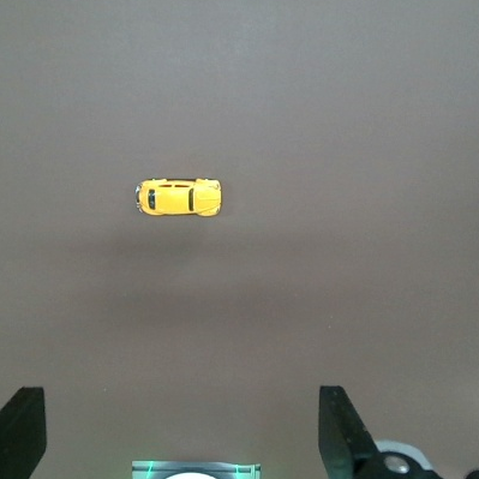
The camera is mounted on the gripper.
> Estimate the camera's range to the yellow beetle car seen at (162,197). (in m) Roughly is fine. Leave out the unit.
0.58
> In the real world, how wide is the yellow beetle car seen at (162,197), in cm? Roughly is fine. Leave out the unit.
4
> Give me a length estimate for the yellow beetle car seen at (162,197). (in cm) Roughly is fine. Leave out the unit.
11
